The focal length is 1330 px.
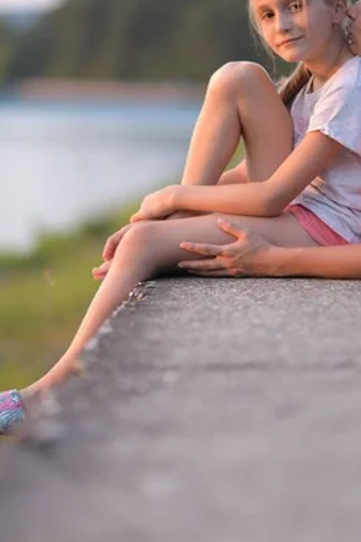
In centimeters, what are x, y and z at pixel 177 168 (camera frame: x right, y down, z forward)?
(-8, -268, 3474)

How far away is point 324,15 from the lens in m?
3.26

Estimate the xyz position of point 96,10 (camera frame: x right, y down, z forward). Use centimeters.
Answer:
(-486, -1503, 7618)

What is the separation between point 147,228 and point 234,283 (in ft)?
0.90

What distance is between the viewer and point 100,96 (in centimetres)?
7234

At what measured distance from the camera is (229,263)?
3072 mm

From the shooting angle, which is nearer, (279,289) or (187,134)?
(279,289)

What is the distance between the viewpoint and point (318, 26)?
3.25m

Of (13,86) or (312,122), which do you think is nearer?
(312,122)

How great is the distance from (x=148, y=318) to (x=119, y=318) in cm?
6

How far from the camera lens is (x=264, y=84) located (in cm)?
326

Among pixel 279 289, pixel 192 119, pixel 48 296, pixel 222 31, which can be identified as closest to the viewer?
pixel 279 289

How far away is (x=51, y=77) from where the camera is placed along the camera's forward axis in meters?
74.0

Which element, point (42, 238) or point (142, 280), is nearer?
point (142, 280)

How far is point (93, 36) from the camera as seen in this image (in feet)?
247

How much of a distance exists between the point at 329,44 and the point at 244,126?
0.30m

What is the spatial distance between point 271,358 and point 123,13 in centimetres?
7307

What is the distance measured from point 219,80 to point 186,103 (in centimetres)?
6762

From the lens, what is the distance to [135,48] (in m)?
72.5

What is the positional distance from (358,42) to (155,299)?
0.91 meters

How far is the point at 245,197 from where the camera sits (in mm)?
3174

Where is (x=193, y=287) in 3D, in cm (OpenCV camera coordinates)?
(3, 4, 291)

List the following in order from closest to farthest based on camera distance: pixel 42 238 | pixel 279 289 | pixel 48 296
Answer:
pixel 279 289 → pixel 48 296 → pixel 42 238
